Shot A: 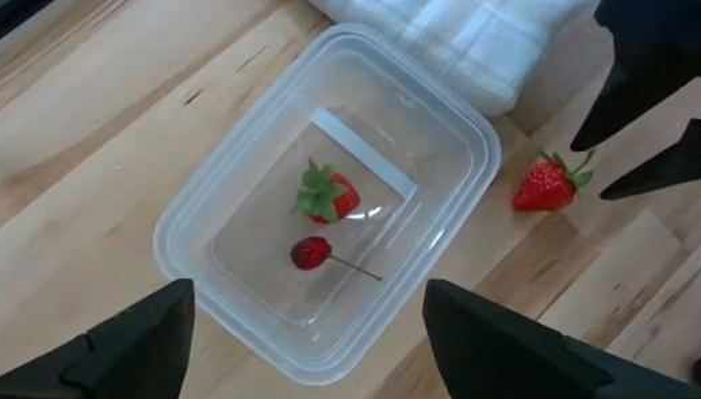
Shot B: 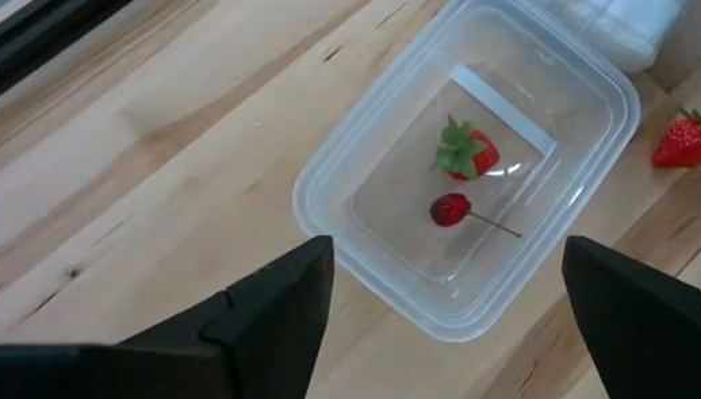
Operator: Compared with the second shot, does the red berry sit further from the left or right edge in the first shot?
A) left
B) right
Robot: B)
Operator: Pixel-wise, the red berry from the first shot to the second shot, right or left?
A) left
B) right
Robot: B)
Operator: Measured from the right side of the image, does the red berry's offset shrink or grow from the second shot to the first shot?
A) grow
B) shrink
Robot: A)
